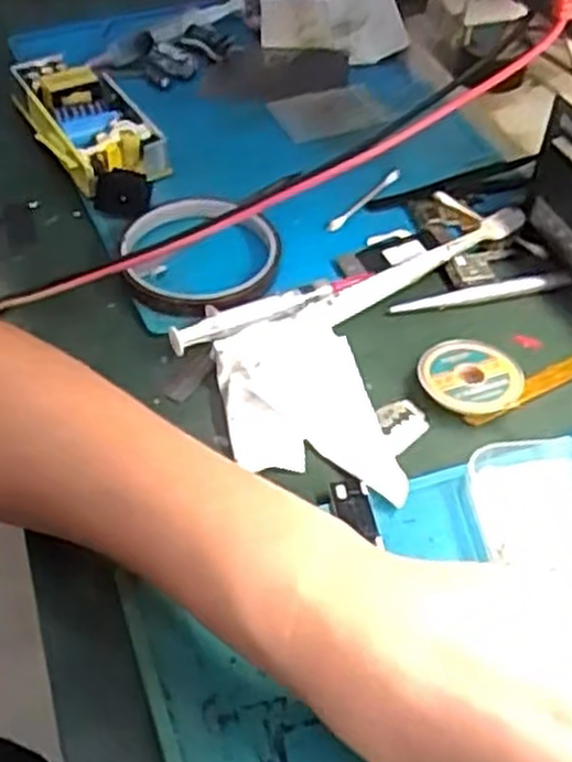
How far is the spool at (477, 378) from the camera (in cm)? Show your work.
Opposite edges: (417, 378), (525, 378)
Actual size ≈ 5.0 cm
Size in the image = 525 - 417 = 108 px
Focal length ≈ 860 px
Distance from the camera = focal length · actual size / size in the image = 860 · 5.0 / 108 = 39.8 cm
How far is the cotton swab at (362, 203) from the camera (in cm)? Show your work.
Opposite edges: (327, 231), (400, 170)
Actual size ≈ 5.5 cm
Size in the image = √((400 - 327)² + (231 - 170)²) = 95 px
Distance from the camera = focal length · actual size / size in the image = 860 · 5.5 / 95 = 49.8 cm
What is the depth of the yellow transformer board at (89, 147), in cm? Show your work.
Opposite edges: (18, 62), (149, 207)
Actual size ≈ 12.2 cm
Size in the image = √((149 - 18)² + (207 - 62)²) = 195 px
Distance from the camera = focal length · actual size / size in the image = 860 · 12.2 / 195 = 53.8 cm
